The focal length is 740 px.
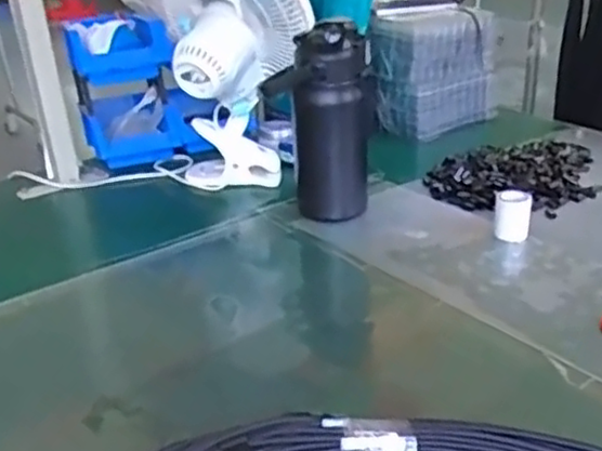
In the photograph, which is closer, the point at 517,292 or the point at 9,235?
the point at 517,292

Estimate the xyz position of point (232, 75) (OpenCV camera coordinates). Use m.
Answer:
(-0.087, -0.193, 0.972)

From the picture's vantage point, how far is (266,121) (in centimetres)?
126.6

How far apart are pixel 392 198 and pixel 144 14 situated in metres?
0.49

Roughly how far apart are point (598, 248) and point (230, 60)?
512 millimetres

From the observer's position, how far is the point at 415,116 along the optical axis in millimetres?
1214

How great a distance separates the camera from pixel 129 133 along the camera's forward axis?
3.897 feet

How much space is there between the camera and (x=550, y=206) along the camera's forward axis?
95.2 cm

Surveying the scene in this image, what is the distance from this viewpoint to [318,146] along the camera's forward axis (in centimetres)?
92.3

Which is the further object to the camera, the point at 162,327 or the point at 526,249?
the point at 162,327

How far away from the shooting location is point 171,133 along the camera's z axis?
1.17 metres

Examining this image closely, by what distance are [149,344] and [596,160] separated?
2.365 feet

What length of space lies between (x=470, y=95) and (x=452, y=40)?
0.11 metres

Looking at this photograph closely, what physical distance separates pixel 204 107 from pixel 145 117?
9.8cm

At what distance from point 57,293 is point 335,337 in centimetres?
37.0

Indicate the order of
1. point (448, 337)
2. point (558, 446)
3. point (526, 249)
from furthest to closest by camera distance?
1. point (526, 249)
2. point (448, 337)
3. point (558, 446)

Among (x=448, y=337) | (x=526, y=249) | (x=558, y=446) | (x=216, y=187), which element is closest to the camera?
(x=558, y=446)

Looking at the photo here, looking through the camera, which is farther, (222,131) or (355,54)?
(222,131)

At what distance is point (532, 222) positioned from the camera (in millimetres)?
908

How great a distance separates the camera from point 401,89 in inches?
47.58

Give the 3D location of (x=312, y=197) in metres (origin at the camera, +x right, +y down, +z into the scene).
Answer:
(0.015, -0.036, 0.955)

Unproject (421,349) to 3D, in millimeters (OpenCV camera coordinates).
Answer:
(123, 127, 741)

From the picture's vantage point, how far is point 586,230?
896mm
